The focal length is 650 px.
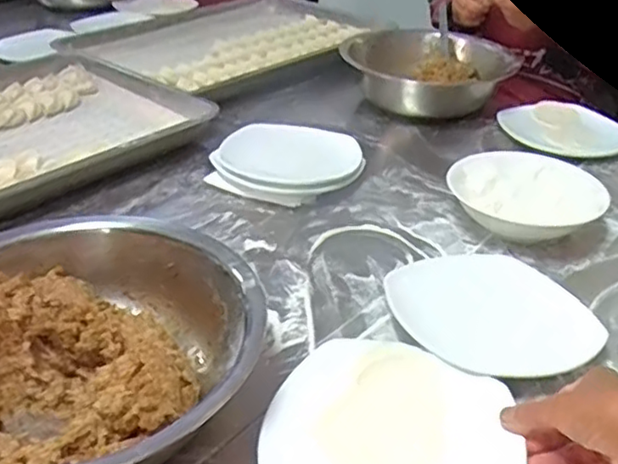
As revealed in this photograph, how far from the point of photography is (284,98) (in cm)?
111.5

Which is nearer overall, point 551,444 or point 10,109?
point 551,444

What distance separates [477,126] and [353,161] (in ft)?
0.942

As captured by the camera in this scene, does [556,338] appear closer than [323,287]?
Yes

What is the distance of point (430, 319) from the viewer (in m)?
0.570

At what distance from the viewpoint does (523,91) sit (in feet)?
4.227

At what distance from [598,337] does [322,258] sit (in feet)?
0.940

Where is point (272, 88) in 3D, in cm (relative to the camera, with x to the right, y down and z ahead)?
(-6.4, -24.8, 112.3)

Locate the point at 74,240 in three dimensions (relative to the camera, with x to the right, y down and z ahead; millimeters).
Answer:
(-223, 8, 617)

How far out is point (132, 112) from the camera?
102.2 centimetres

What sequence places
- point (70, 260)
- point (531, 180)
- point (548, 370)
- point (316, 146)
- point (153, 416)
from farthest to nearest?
point (316, 146) → point (531, 180) → point (70, 260) → point (548, 370) → point (153, 416)

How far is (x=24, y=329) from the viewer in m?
0.498

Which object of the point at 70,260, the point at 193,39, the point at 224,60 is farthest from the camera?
the point at 193,39

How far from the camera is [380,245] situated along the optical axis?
28.93 inches

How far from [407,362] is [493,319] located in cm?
10.0

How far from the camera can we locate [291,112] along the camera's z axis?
1.095 m

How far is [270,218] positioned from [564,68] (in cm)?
81.8

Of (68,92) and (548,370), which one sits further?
(68,92)

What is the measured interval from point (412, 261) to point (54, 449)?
1.270 ft

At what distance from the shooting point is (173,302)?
59.3 cm

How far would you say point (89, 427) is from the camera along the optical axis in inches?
17.84

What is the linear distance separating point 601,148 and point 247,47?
0.698 meters

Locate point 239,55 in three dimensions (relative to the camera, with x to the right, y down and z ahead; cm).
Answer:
(-13.6, -34.6, 127.2)
